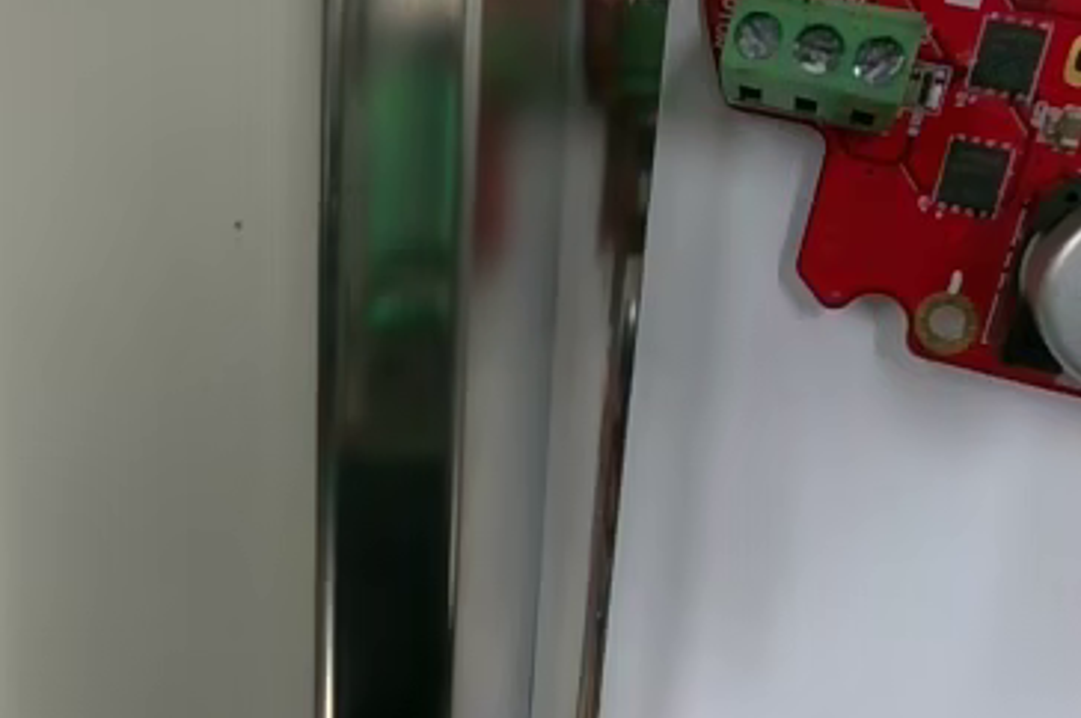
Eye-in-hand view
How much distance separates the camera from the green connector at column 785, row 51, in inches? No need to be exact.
4
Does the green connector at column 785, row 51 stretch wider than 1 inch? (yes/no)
no
